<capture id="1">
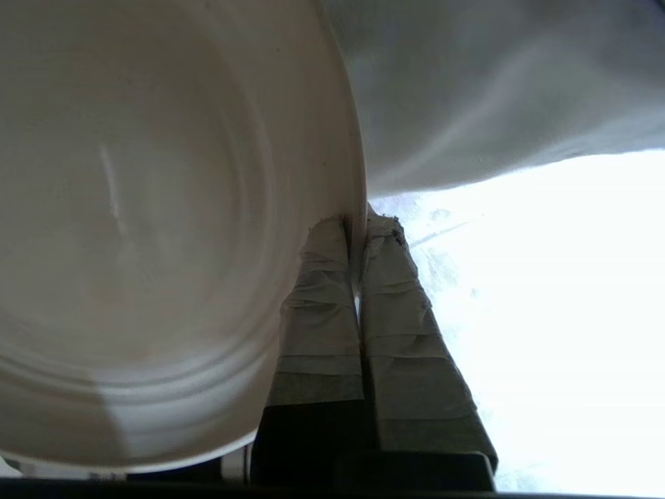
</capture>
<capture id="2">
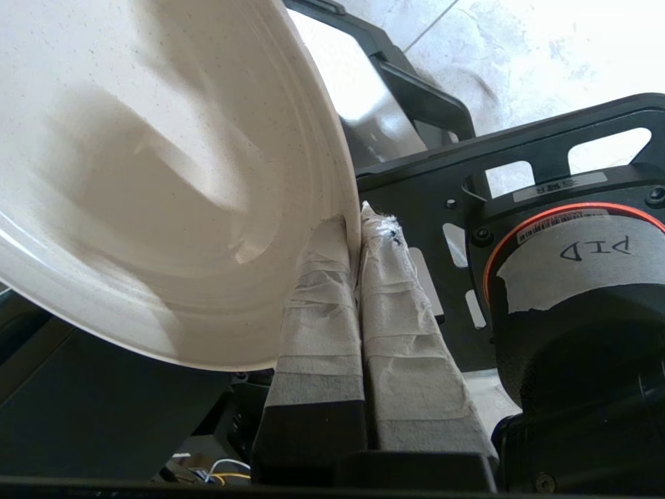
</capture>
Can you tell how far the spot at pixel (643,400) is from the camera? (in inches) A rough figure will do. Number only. 6
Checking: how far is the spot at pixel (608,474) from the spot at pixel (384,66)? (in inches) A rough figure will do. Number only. 15
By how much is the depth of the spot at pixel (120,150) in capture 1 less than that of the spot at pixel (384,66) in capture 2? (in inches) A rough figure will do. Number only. 11
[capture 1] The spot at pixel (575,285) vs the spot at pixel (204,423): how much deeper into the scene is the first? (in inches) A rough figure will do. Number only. 24
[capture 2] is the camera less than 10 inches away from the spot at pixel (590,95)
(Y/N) N
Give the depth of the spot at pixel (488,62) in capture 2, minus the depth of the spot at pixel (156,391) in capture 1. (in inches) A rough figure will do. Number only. 17
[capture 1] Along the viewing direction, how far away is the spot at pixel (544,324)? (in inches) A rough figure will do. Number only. 32
